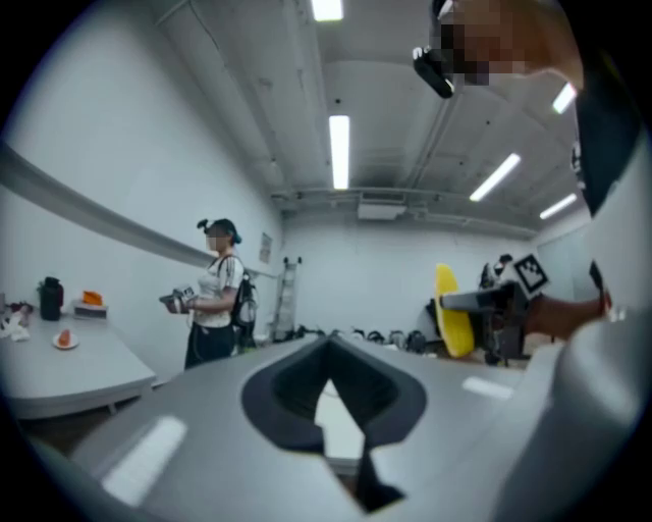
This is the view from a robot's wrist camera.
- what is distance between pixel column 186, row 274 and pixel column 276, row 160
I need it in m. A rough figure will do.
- Pixel column 186, row 274 and pixel column 276, row 160 sit about 2.0 m from each other.
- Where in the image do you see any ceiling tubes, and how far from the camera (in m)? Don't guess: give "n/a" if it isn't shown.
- column 338, row 152, 1.7 m
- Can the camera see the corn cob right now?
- no
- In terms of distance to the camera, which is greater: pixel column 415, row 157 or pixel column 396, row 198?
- Seen from the camera, of pixel column 415, row 157 and pixel column 396, row 198 the further one is pixel column 396, row 198.
